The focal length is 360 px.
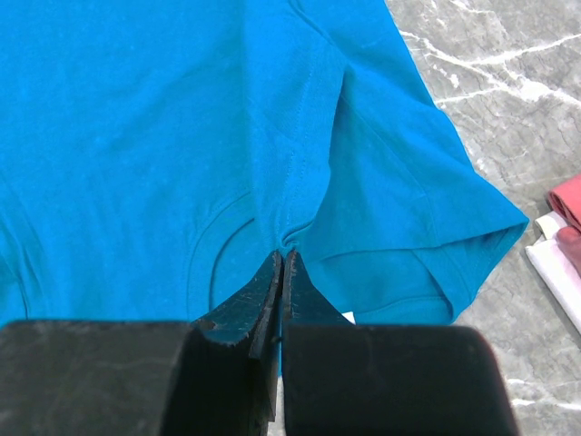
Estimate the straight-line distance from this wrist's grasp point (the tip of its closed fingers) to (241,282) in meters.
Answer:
0.10

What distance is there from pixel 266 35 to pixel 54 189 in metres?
0.17

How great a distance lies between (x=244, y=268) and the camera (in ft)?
0.79

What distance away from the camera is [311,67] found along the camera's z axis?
0.709ft

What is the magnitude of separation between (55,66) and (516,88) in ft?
1.00

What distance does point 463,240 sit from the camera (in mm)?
230

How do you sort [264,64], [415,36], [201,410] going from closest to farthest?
[201,410] < [264,64] < [415,36]

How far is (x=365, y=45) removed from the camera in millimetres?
227

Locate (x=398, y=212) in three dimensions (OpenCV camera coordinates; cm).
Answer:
(6.5, -0.3, 23.3)

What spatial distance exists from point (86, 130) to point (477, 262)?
27.2 cm

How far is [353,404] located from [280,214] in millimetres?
167

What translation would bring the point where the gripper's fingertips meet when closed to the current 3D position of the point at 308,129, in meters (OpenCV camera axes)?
(0.011, -0.068, 0.055)

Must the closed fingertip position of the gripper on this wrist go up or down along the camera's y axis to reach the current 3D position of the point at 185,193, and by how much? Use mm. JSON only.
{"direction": "up", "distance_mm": 33}

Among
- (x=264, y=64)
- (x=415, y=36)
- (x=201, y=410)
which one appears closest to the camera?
(x=201, y=410)

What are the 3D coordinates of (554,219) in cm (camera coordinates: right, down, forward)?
(16.8, 0.2, 23.1)

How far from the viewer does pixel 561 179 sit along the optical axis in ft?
0.79

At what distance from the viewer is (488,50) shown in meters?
0.24

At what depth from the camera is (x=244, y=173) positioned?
236 mm

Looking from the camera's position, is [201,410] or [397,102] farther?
[397,102]

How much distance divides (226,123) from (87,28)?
4.31 inches

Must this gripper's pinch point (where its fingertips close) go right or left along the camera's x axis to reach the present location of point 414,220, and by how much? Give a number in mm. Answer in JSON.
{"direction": "right", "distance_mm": 81}

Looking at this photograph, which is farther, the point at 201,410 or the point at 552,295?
the point at 552,295

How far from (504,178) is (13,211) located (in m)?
0.33

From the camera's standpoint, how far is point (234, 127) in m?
0.23

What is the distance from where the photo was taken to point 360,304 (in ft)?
0.78

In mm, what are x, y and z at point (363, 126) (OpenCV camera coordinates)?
(42, -57, 229)
